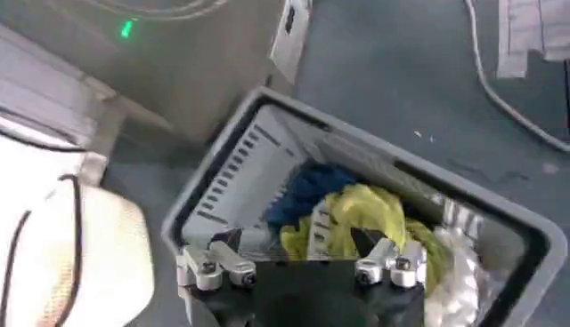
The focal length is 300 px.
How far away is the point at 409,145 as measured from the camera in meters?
0.46

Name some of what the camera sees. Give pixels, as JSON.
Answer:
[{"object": "basket", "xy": [357, 142]}]
